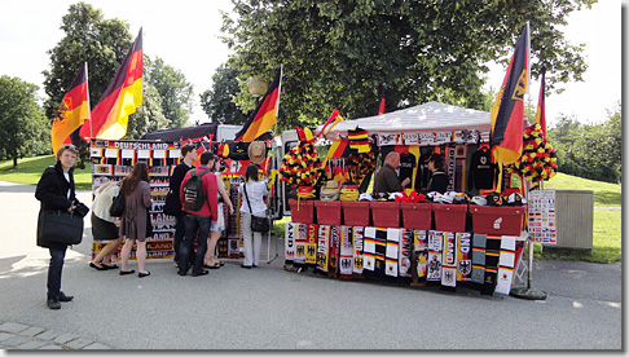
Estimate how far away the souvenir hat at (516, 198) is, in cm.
568.4
